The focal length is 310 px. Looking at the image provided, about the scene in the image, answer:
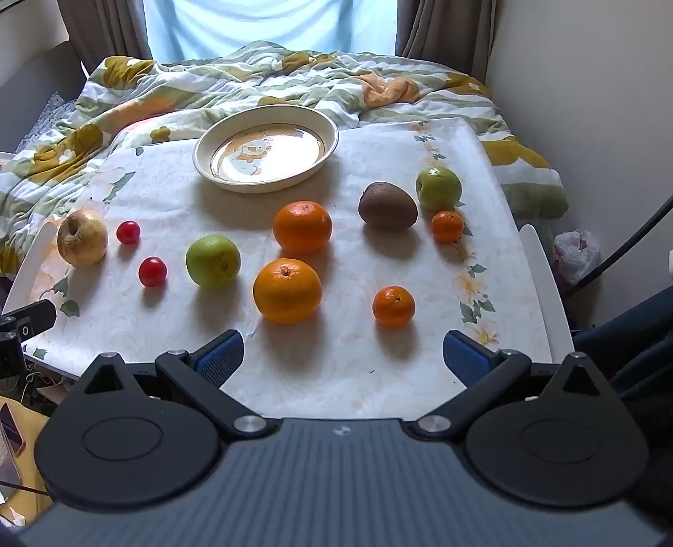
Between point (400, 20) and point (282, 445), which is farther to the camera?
point (400, 20)

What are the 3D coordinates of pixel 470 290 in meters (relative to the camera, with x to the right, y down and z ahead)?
(0.132, 0.031, 0.297)

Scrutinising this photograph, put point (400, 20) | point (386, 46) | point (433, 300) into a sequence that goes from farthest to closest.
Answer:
point (386, 46), point (400, 20), point (433, 300)

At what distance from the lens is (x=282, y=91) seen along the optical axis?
3.028 ft

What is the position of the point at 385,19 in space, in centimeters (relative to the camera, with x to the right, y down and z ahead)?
(22.3, -119.6, 120.8)

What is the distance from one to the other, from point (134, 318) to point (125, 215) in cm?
16.8

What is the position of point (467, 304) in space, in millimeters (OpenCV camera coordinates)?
(124, 43, 289)

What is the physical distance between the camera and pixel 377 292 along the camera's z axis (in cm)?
29.6

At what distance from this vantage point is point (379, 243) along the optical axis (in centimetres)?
33.1

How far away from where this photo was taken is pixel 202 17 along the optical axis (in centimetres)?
111.7

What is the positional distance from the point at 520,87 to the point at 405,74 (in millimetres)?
451

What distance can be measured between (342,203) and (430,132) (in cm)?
22.7

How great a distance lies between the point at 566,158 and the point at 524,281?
73.4 centimetres

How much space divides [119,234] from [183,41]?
1.55m

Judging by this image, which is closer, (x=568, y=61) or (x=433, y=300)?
(x=433, y=300)

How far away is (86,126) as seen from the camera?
74.0cm

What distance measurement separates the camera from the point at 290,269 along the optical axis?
256 mm

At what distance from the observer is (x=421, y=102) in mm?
888

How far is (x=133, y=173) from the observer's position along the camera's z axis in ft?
1.33

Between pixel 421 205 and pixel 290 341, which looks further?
pixel 421 205

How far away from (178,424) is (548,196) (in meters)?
0.70

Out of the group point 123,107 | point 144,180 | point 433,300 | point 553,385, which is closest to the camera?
point 553,385

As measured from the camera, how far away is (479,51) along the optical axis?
3.598ft
